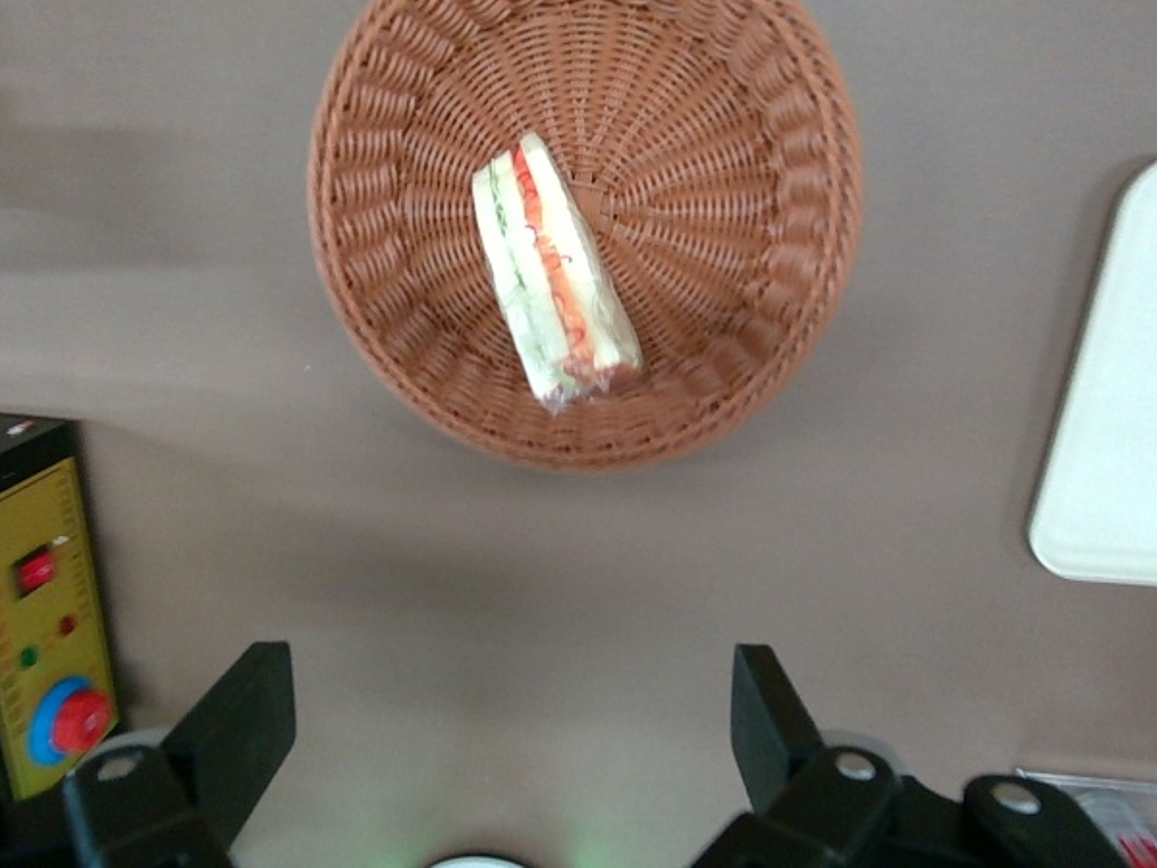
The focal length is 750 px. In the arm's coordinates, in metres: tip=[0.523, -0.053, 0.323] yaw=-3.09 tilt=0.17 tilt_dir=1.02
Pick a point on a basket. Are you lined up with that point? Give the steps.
Basket: pixel (764, 135)
Spot straight below the gripper: (586, 395)
Gap right in the image ≈ 0.093 m
Gap up in the image ≈ 0.123 m
Image right, in the arm's axes = (cos(yaw), sin(yaw)) = (cos(-3.09), sin(-3.09)) = (-0.999, -0.052)
Image up, in the arm's axes = (-sin(yaw), cos(yaw)) = (0.052, -0.999)
Move = gap right * image right + gap up * image up = 0.093 * (-0.999, -0.052) + 0.123 * (0.052, -0.999) = (-0.087, -0.128) m
Goal = tip + move = (0.523, -0.053) + (-0.087, -0.128) = (0.436, -0.181) m
Distance to move = sqrt((-0.087)^2 + (-0.128)^2) = 0.155 m
Lined up (within 0.02 m)? 0.155 >= 0.02, so no
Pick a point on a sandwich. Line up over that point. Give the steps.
Sandwich: pixel (552, 271)
Spot straight below the gripper: (586, 395)
Gap right in the image ≈ -0.019 m
Gap up in the image ≈ 0.056 m
Image right, in the arm's axes = (cos(yaw), sin(yaw)) = (cos(-3.09), sin(-3.09)) = (-0.999, -0.052)
Image up, in the arm's axes = (-sin(yaw), cos(yaw)) = (0.052, -0.999)
Move = gap right * image right + gap up * image up = -0.019 * (-0.999, -0.052) + 0.056 * (0.052, -0.999) = (0.022, -0.055) m
Goal = tip + move = (0.523, -0.053) + (0.022, -0.055) = (0.545, -0.108) m
Distance to move = sqrt(0.022^2 + (-0.055)^2) = 0.059 m
Lined up already (within 0.02 m)? 0.059 >= 0.02, so no
